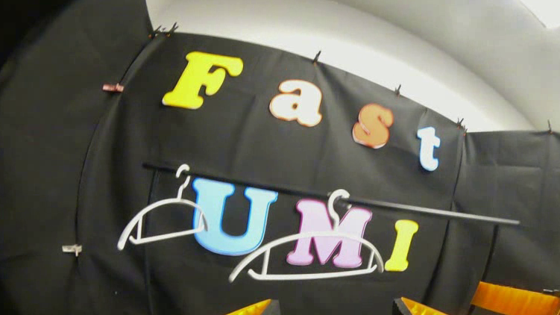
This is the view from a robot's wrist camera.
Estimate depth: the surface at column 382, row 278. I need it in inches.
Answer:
35.2 in, roughly.
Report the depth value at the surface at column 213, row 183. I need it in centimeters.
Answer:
Depth: 88.9 cm.
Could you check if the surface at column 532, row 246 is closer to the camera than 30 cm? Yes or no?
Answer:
No.
